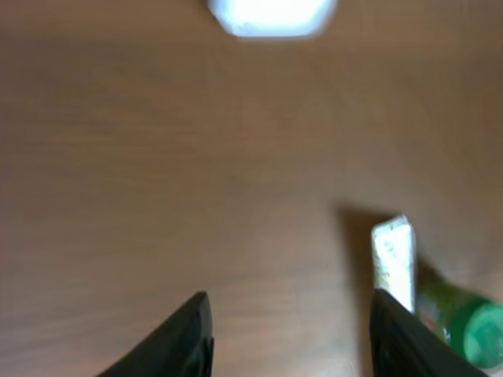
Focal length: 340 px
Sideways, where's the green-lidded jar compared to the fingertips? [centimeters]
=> 16.5 cm right
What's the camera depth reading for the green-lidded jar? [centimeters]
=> about 30.9 cm
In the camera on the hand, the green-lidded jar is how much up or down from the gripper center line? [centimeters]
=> 17.3 cm down
